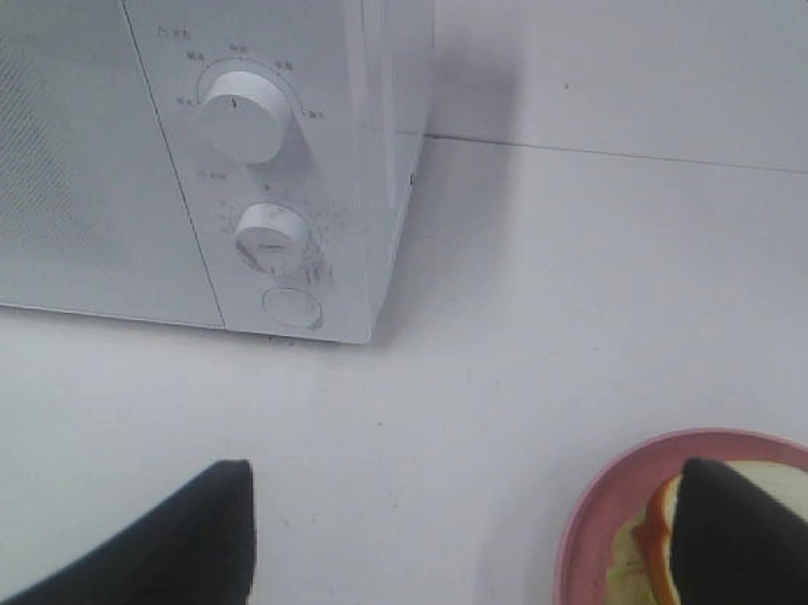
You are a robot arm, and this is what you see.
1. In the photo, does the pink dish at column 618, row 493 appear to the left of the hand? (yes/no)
no
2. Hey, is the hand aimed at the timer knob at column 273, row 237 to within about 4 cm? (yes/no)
no
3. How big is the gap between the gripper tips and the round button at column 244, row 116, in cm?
~25.0 cm
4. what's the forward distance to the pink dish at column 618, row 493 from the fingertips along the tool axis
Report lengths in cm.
~23.1 cm
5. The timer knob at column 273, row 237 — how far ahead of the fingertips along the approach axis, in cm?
~26.3 cm
